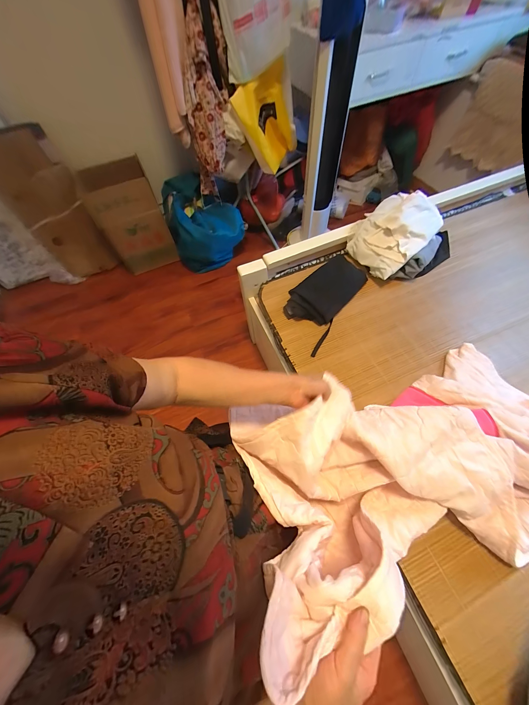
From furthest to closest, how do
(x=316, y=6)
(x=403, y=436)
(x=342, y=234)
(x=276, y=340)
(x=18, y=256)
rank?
(x=18, y=256) → (x=316, y=6) → (x=342, y=234) → (x=276, y=340) → (x=403, y=436)

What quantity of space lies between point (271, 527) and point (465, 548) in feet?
1.494

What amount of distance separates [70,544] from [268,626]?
0.754 feet

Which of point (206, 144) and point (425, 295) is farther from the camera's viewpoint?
point (206, 144)

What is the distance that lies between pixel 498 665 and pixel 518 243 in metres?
1.214

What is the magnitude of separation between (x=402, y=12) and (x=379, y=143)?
0.612 meters

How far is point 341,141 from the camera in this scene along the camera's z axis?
117.6cm

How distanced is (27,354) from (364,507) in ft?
1.893

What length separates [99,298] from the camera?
57.90 inches

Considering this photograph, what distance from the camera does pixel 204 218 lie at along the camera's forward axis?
1374 mm

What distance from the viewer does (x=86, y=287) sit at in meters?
1.504

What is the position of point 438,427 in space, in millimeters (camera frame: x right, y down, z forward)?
(350, 151, 493)

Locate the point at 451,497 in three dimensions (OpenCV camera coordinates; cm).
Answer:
(36.6, 28.4, 48.0)

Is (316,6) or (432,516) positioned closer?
(432,516)

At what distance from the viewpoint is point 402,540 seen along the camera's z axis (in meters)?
0.470

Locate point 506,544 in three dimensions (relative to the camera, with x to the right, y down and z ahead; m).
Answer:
(0.472, 0.374, 0.478)

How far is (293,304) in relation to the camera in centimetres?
81.6

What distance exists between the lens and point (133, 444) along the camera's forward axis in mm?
208

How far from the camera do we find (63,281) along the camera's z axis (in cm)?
156.4

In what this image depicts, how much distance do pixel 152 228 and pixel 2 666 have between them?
1.652 metres

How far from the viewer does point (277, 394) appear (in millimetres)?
441

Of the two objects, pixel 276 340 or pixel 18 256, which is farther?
pixel 18 256

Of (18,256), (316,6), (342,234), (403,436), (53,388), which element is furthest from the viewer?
(18,256)
